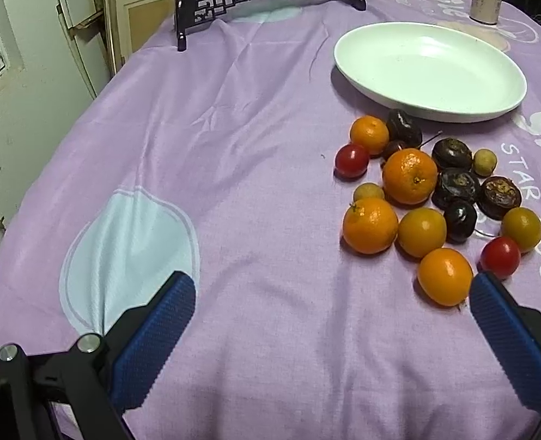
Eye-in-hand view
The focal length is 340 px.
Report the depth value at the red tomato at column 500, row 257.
0.191 m or so.
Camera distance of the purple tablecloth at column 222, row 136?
About 0.347 m.
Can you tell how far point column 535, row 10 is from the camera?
I'd say 0.844 m.
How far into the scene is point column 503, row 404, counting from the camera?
Somewhere near 0.147 m.
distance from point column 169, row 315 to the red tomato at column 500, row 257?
Around 0.210 m, point to point.
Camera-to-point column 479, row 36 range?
About 0.446 m from the camera.
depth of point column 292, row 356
Estimated at 0.200 m.
